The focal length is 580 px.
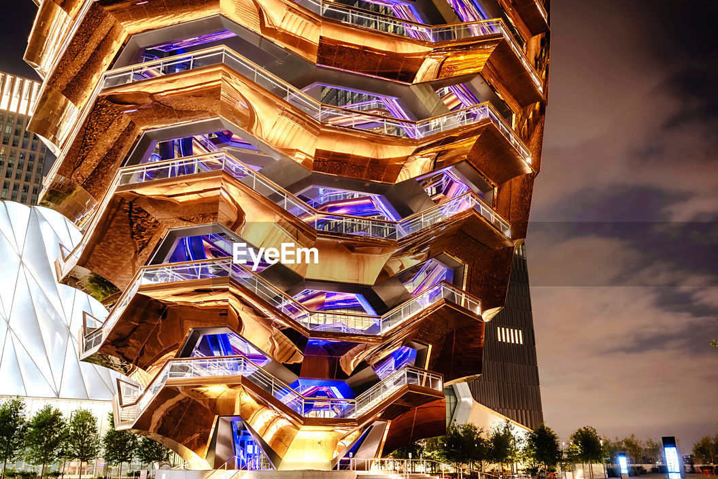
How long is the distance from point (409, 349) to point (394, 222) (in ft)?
28.2

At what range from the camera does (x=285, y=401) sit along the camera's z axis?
28.4 meters

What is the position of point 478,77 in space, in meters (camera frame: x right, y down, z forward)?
(7.40, -10.05, 36.30)

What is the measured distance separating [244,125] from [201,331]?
37.3ft

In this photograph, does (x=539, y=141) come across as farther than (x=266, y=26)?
Yes

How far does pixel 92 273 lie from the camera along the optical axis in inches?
1327

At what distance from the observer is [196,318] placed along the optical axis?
30.4m

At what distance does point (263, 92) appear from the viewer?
29.0 metres

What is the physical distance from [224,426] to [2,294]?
1751 inches

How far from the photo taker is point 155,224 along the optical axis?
3020 centimetres

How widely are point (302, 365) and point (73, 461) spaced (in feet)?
122

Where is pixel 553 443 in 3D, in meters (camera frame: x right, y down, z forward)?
(20.49, 21.53, 60.96)

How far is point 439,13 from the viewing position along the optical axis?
37.6m

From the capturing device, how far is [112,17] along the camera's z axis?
30.7m

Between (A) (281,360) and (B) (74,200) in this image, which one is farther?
(B) (74,200)

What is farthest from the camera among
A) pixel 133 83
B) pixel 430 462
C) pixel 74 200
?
pixel 430 462

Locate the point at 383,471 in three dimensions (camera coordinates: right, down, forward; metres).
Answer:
(1.47, 13.71, 33.85)

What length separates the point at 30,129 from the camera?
1474 inches

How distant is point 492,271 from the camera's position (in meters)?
38.5

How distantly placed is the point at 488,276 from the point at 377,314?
8.64m

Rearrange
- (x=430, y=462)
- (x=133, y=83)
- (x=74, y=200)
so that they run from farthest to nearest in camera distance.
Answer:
(x=430, y=462) → (x=74, y=200) → (x=133, y=83)

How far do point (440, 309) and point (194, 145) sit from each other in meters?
17.3

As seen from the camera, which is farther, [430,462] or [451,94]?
[430,462]
